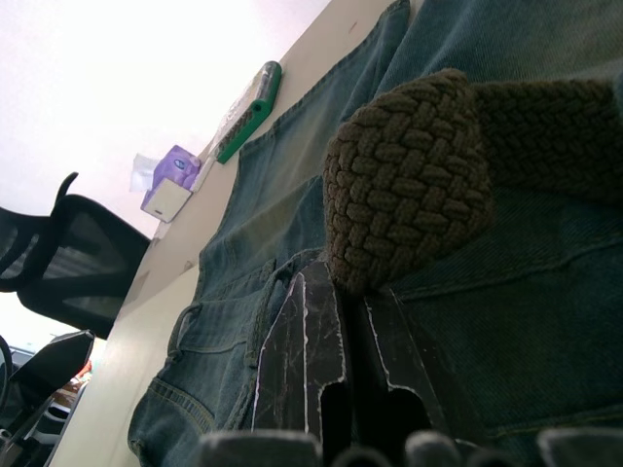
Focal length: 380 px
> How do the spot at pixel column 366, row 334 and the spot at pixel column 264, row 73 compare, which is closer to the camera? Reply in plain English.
Depth-wise, of the spot at pixel column 366, row 334 and the spot at pixel column 264, row 73, the nearer is the spot at pixel column 366, row 334.
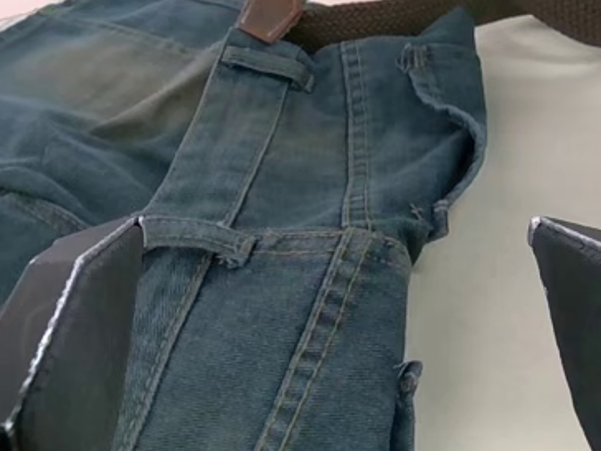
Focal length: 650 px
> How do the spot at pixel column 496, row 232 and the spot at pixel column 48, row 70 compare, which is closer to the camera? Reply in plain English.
Depth-wise, of the spot at pixel column 496, row 232 and the spot at pixel column 48, row 70, the nearer is the spot at pixel column 496, row 232.
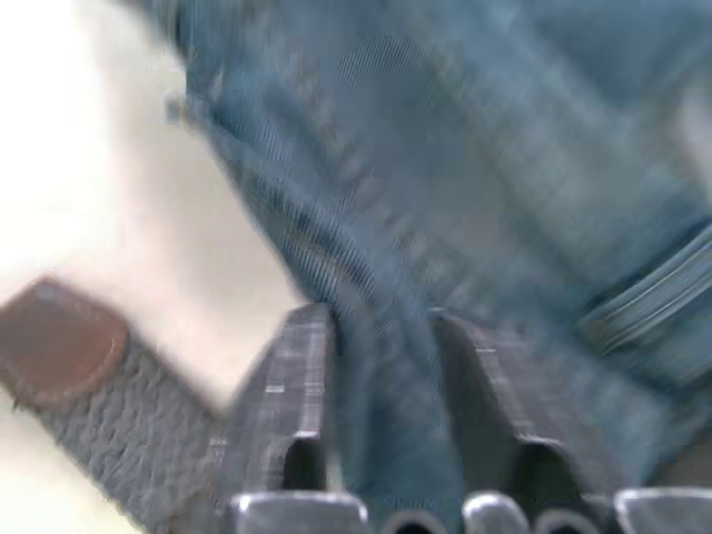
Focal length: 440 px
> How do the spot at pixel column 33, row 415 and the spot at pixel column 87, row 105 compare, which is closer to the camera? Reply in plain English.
Depth-wise, of the spot at pixel column 33, row 415 and the spot at pixel column 87, row 105, the nearer is the spot at pixel column 33, row 415.
